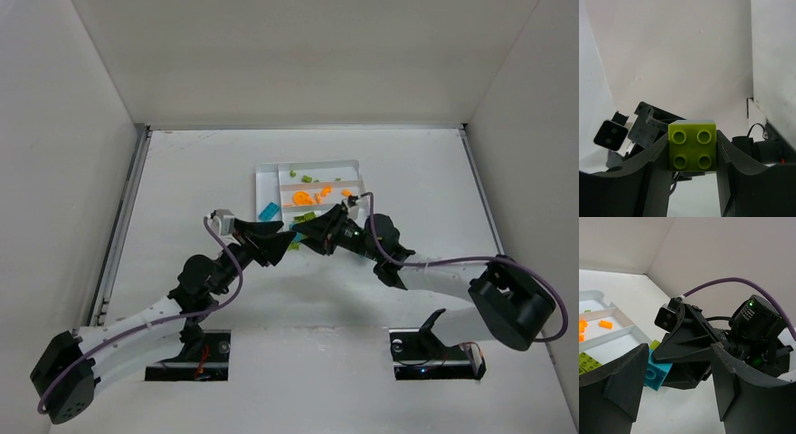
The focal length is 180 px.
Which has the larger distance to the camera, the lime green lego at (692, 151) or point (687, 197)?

Point (687, 197)

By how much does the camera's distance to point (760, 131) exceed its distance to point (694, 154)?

49.1cm

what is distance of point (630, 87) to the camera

70.2cm

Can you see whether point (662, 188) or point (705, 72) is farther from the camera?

Point (705, 72)

